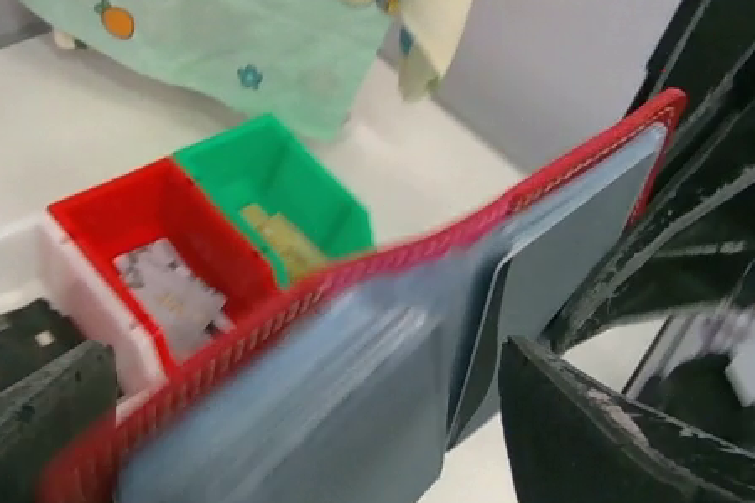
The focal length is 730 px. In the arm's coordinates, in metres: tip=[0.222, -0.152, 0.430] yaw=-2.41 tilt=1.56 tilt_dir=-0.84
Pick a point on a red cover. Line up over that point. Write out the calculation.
Red cover: pixel (74, 493)
Going straight down, the gripper lands at: (306, 352)
Error right in the image ≈ -0.039 m
Error up in the image ≈ -0.039 m
Image right, in the arm's axes = (cos(yaw), sin(yaw)) = (cos(-2.41), sin(-2.41)) = (-0.744, -0.668)
Image up, in the arm's axes = (-sin(yaw), cos(yaw)) = (0.668, -0.744)
Move = error right × image right + error up × image up = -0.039 × (-0.744, -0.668) + (-0.039) × (0.668, -0.744) = (0.003, 0.055) m
Goal = tip + move = (0.222, -0.152) + (0.003, 0.055) = (0.225, -0.097) m
Distance to move = √(0.003² + 0.055²) = 0.055 m
Lined up before moving (within 0.02 m)? 0.055 ≥ 0.02, so no
